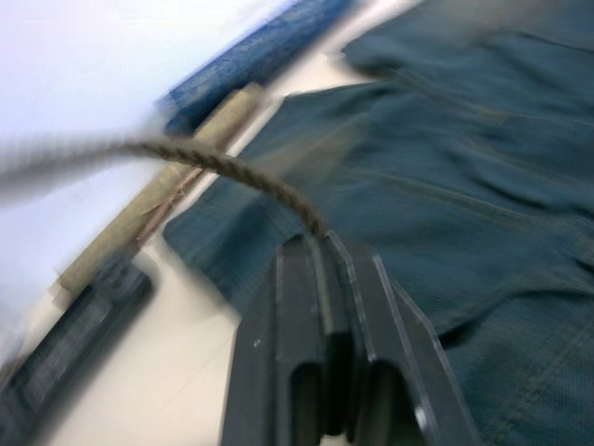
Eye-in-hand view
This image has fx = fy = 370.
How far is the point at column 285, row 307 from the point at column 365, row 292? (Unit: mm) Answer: ~15 mm
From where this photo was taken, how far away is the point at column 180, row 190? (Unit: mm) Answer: 480 mm or so.
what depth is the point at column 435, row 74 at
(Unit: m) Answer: Looks like 0.293 m.
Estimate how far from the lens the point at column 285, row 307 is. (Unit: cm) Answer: 6.4 cm, roughly.
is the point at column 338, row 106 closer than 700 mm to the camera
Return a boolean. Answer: True
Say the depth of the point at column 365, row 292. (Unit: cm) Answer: The depth is 6.6 cm.
